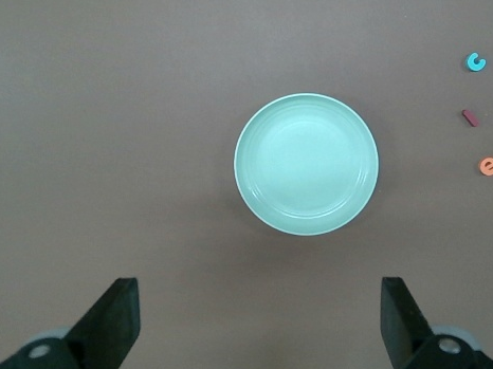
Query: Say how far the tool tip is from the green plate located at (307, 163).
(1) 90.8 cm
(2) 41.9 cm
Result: 2
